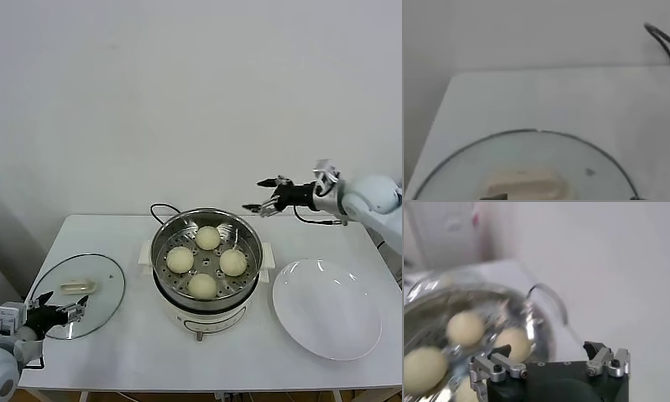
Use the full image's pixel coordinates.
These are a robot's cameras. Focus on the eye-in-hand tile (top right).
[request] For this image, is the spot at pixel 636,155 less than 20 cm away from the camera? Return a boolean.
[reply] false
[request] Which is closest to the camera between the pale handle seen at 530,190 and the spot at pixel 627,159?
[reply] Should be the pale handle seen at 530,190.
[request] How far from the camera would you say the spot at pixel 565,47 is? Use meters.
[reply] Maybe 0.600 m.
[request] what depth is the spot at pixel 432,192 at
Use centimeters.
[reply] 37.6 cm, roughly.
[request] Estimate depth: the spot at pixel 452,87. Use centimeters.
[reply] Estimated at 58.0 cm.
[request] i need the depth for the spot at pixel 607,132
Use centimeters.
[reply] It's 46.4 cm away.
